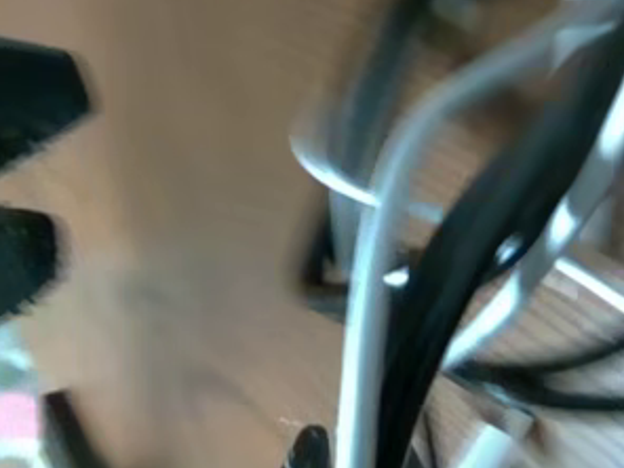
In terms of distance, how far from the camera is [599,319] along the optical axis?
5.41 inches

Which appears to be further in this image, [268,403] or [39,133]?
[268,403]

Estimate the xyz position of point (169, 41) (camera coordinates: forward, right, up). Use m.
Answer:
(0.302, -0.062, 0.084)

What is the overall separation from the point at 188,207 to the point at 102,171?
0.126 meters

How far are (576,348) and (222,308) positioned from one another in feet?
0.571

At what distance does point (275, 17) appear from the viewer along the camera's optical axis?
0.227 metres

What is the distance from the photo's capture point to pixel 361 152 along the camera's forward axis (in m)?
0.196

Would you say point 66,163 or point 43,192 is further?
point 43,192

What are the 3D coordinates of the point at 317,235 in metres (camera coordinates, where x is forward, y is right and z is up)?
(0.222, 0.002, 0.000)

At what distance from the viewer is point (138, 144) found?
351 mm

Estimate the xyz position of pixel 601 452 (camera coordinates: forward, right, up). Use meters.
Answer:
(0.141, 0.061, -0.046)

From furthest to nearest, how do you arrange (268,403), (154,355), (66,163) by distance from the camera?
(66,163), (154,355), (268,403)

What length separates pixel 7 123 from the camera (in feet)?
0.488

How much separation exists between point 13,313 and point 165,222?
0.759 feet

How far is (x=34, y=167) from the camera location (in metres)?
0.560

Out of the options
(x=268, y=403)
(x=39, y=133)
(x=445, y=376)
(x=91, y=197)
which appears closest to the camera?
(x=39, y=133)

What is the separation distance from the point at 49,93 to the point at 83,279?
352 millimetres

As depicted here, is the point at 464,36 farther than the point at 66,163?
No

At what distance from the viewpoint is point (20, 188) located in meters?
0.616

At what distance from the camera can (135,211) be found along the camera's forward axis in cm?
36.8

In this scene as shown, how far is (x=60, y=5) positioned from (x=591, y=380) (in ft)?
1.337

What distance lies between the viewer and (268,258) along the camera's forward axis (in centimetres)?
25.2

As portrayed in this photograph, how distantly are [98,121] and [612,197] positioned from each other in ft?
1.094
